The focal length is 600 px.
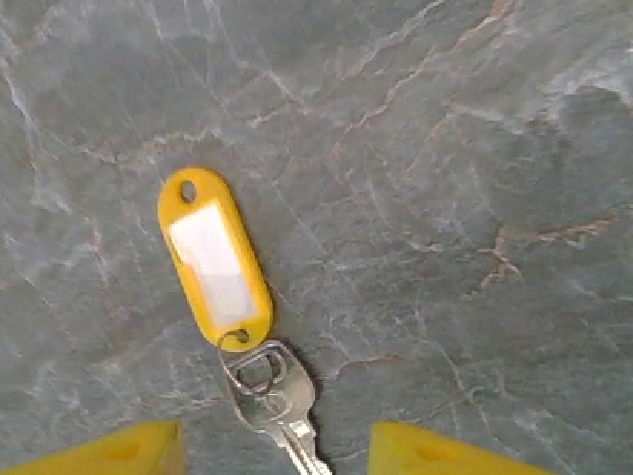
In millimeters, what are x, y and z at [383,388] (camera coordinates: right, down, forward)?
(15, 35, 143)

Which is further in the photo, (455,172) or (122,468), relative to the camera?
(455,172)

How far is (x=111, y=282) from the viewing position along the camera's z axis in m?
0.168

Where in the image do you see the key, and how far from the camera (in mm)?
(289, 426), 151 mm

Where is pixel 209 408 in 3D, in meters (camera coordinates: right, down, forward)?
(-0.029, 0.046, 0.161)

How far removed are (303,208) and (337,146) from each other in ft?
0.055

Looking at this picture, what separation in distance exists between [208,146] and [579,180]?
8.6 centimetres

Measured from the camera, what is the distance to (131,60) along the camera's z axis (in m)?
0.156

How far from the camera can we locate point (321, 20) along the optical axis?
136mm

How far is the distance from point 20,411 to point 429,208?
145 mm

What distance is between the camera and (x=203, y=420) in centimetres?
16.2

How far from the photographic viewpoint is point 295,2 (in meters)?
0.138

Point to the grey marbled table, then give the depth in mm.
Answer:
[517,89], 124 mm

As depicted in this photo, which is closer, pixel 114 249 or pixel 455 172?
pixel 455 172

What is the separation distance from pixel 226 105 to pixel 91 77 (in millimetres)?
44

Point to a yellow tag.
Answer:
(217,252)

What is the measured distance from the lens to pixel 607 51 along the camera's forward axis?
118 mm

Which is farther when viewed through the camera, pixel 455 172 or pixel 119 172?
pixel 119 172

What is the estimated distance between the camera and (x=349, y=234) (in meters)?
0.141

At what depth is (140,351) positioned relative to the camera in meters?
0.167
